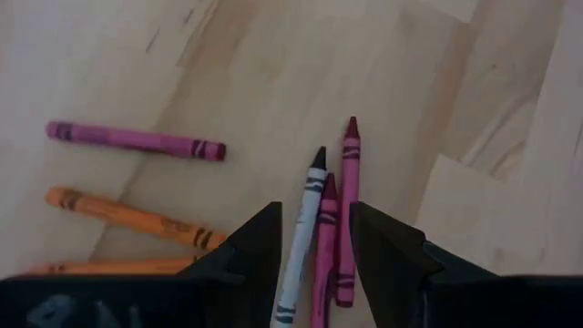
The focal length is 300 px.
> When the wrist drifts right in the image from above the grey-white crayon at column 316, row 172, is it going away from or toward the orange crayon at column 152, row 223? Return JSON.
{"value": "away from"}
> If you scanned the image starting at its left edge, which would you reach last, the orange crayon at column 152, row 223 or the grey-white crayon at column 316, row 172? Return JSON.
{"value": "the grey-white crayon"}
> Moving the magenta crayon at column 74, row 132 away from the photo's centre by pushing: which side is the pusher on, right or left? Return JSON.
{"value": "right"}
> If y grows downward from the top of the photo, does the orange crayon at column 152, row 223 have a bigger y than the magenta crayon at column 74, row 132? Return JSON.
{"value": "yes"}
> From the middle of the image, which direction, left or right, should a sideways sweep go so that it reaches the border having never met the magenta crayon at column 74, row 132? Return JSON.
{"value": "right"}
